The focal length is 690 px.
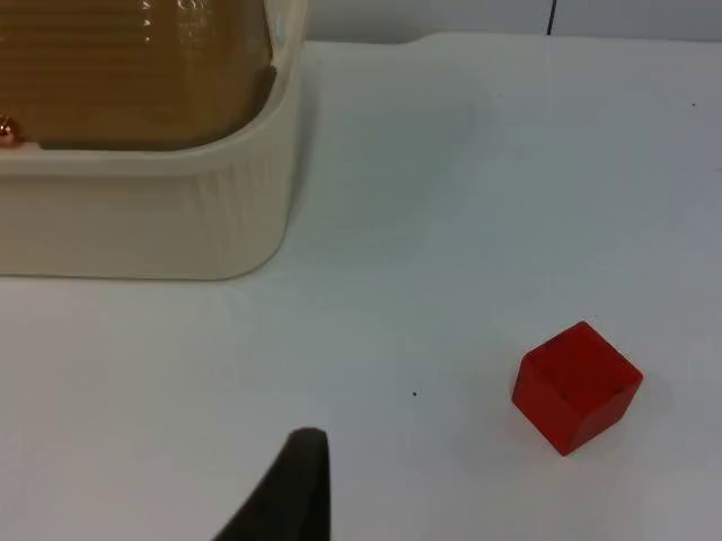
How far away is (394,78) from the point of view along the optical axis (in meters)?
0.677

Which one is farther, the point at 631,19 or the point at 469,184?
the point at 631,19

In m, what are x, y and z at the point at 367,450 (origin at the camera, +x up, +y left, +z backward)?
(-0.098, -0.005, -0.418)

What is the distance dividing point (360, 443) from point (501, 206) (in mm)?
238

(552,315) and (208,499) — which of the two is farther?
(552,315)

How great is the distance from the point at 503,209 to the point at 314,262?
0.523ft

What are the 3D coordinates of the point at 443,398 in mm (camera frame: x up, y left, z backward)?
(-70, -54, -439)

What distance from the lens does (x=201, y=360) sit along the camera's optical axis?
1.524 ft

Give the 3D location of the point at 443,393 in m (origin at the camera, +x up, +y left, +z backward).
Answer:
(-0.067, -0.054, -0.442)

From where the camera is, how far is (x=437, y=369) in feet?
1.490

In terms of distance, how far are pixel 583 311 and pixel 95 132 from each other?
338 mm

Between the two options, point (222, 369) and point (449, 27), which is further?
point (449, 27)

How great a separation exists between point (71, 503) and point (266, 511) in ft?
1.195

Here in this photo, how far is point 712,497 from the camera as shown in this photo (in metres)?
0.393

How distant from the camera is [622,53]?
0.693 meters

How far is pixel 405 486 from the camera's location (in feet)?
1.320

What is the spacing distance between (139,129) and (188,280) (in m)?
0.139

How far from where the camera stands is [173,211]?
0.442 m

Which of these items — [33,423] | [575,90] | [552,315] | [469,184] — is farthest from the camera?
[575,90]

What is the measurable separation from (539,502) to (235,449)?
0.182 metres

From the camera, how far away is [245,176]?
434 millimetres

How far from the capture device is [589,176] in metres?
0.574

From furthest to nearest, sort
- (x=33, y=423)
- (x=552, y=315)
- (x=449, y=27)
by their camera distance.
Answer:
(x=449, y=27) → (x=552, y=315) → (x=33, y=423)
